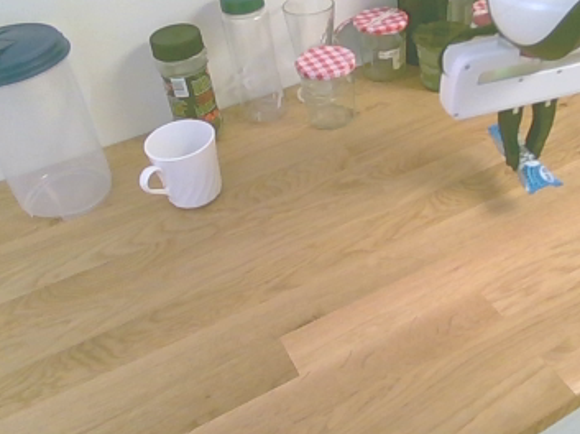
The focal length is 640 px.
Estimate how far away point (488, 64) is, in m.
0.645
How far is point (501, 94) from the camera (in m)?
0.672
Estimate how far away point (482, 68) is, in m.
0.645
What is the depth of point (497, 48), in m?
0.644
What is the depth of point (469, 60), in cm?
63.6
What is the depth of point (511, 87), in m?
0.670
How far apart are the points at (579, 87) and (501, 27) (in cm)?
22.9
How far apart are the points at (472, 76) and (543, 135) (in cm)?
13.9
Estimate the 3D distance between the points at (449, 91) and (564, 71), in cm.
12.7
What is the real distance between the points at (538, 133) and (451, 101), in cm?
13.1
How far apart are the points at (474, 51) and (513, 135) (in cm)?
12.7
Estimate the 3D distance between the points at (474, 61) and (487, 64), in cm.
1.6
